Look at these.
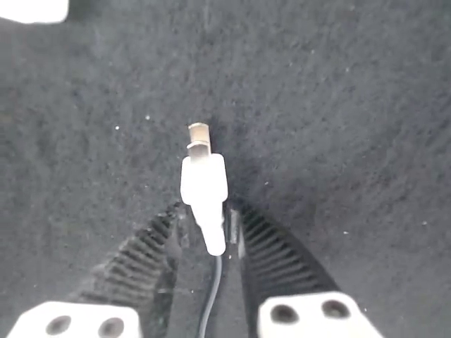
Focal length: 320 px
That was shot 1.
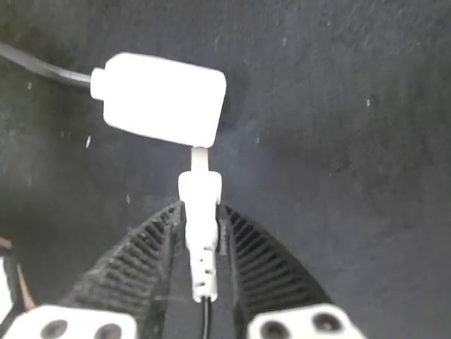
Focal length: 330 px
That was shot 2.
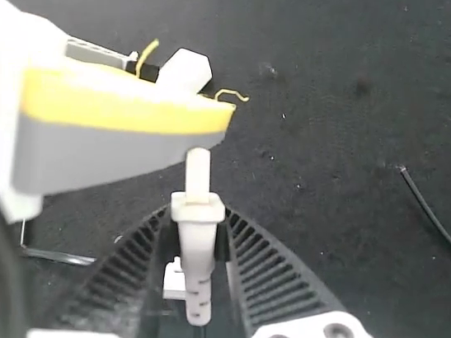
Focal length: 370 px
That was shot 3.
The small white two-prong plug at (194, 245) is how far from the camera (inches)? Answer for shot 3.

about 5 inches

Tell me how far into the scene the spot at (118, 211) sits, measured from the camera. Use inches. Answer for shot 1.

about 5 inches

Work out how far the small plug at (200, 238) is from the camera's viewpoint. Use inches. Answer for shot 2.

about 5 inches

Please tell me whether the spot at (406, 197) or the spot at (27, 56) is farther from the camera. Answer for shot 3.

the spot at (406, 197)

